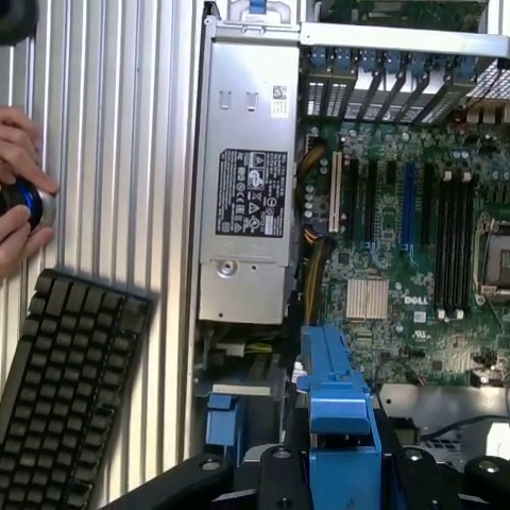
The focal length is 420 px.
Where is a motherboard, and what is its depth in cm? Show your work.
Pixel: (454, 267)
Edge pixels: (447, 124), (447, 385)
Span in the image = 385 - 124 = 261 px
Physical span ≈ 29.1 cm
Distance = focal length * physical span / span in the image = 420 * 29.1 / 261 = 46.8 cm
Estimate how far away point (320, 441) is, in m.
0.12
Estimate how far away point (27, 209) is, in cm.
45.0
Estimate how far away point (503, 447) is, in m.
0.38
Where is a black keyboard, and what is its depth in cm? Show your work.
Pixel: (55, 394)
Edge pixels: (6, 385), (114, 420)
Span in the image = sqrt((114 - 6)^2 + (420 - 385)^2) = 114 px
Physical span ≈ 12.2 cm
Distance = focal length * physical span / span in the image = 420 * 12.2 / 114 = 44.9 cm
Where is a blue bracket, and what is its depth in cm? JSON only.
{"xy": [337, 408], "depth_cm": 12.5}
